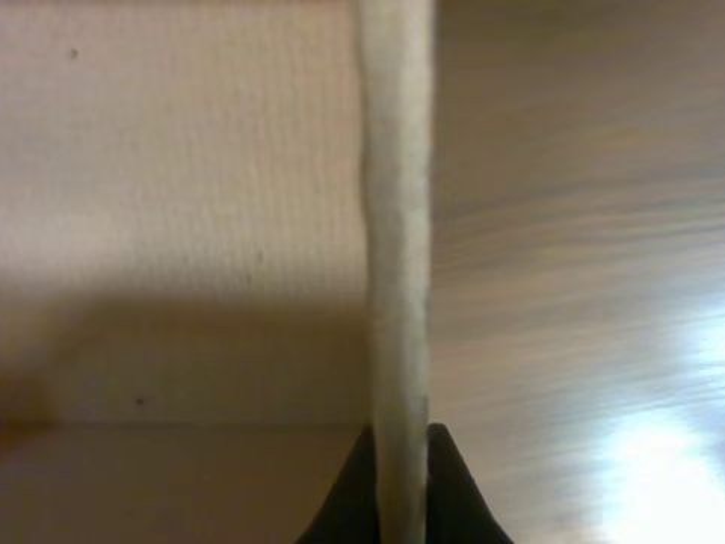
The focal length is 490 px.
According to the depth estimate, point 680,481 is 14.7 inches from the camera.
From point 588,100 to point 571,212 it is 3.0 inches.
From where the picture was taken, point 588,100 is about 12.8 inches away.
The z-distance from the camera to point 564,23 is 12.4 inches.
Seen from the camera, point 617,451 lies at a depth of 14.6 inches.
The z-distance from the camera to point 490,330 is 14.0 inches.
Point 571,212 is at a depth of 13.3 inches.
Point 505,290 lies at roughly 13.8 inches from the camera.
